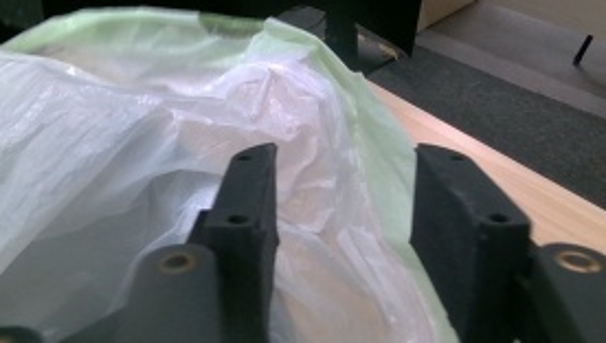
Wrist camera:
the surface at (207,7) camera depth (m)	1.6
camera depth of the surface at (332,45) (m)	1.9
the surface at (519,137) observed depth (m)	1.5
the surface at (556,159) distance from viewpoint (m)	1.4
distance from the surface at (433,42) to the surface at (556,159) (m)	0.8
the surface at (433,42) camera depth (m)	2.0
the surface at (565,62) camera distance (m)	1.8
range to the surface at (95,1) (m)	1.4
